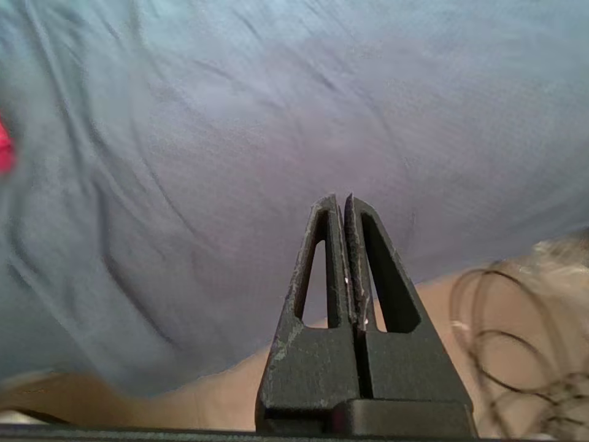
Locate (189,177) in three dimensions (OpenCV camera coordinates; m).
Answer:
(-0.086, -0.036, 0.326)

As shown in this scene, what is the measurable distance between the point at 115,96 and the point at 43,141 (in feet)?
0.220

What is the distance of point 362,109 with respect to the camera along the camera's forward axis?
0.357 metres

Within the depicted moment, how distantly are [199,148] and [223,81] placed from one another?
2.93 inches

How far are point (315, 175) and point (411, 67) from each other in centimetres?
15.6

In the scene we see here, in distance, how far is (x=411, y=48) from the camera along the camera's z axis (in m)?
0.398

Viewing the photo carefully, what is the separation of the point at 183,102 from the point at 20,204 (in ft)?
0.484

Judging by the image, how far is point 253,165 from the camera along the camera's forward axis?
33.5 centimetres

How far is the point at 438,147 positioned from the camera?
1.197ft

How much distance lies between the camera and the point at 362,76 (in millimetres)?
373

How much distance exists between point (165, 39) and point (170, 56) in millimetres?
24

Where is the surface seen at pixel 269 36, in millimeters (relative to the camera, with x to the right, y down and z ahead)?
(-25, -183, 389)

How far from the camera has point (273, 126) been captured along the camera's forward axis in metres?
0.342

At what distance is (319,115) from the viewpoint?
35.0 centimetres

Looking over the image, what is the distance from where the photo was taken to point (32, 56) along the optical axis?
1.134ft

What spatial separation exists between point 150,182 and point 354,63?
0.221 m

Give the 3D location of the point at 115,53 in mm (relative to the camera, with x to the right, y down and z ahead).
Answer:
(-163, -154, 362)

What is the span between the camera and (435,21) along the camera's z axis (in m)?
0.421
